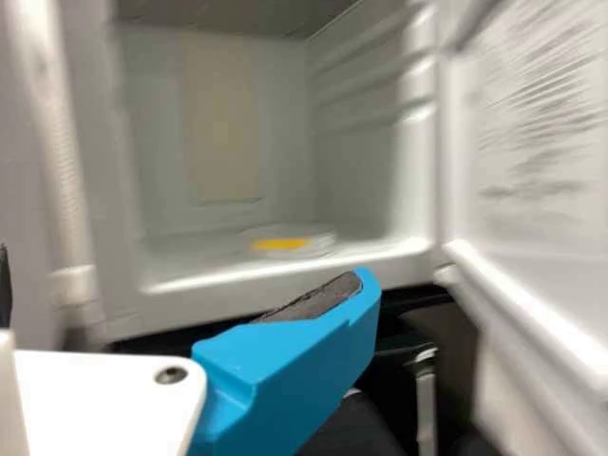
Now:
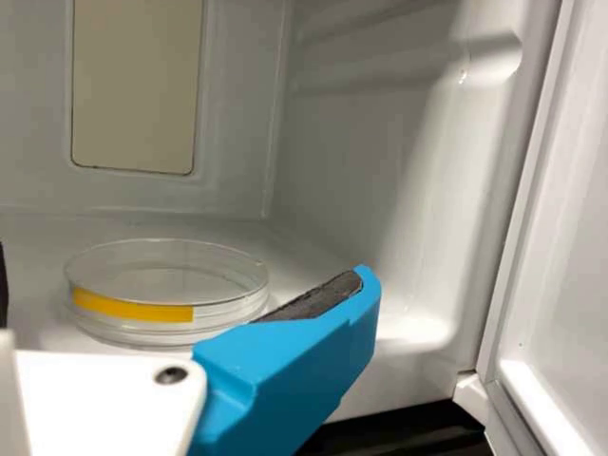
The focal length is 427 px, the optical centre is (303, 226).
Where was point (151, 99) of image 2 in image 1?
[231, 157]
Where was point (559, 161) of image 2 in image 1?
[447, 151]
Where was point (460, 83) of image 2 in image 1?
[407, 122]
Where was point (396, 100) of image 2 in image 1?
[379, 134]
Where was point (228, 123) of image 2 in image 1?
[278, 164]
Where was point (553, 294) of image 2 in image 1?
[455, 207]
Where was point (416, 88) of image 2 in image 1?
[387, 127]
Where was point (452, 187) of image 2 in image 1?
[413, 173]
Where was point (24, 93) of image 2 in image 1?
[160, 167]
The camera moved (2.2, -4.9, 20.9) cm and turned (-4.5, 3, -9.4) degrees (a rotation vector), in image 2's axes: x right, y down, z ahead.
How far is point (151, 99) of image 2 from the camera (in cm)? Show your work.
Match in image 1: (231, 157)
Lens distortion: small
With the camera's turn undone = (231, 157) rotated by (4.5, -3, 9.4) degrees = (222, 108)
Shift in x = 222 - 151 = 71 px
Pixels from centre = 222 - 303 = -81 px
Depth = (focal length * move right - pixels from centre * move ahead) / shift = (427 * 2.2 - (-81) * 20.9) / 71 = (939.4 - (-1692.9)) / 71 = 2632.3 / 71 = 37.1 cm
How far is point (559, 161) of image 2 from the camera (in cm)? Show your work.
Match in image 1: (447, 151)
Lens distortion: small
With the camera's turn undone = (447, 151) rotated by (4.5, -3, 9.4) degrees = (437, 140)
Shift in x = 437 - 559 = -122 px
Pixels from centre = 437 - 303 = 134 px
Depth = (focal length * move right - pixels from centre * move ahead) / shift = (427 * 2.2 - 134 * 20.9) / (-122) = (939.4 - 2800.6) / (-122) = -1861.2 / (-122) = 15.3 cm
